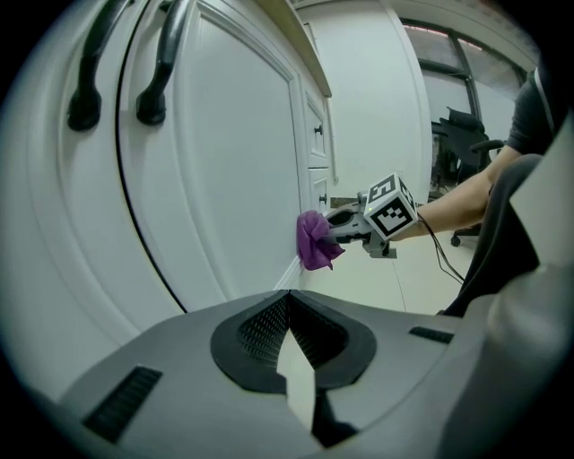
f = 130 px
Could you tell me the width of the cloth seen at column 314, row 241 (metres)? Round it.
The cloth seen at column 314, row 241 is approximately 0.07 metres in width.
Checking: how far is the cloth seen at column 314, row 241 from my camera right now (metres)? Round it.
Seen from the camera, the cloth seen at column 314, row 241 lies at a depth of 0.27 metres.
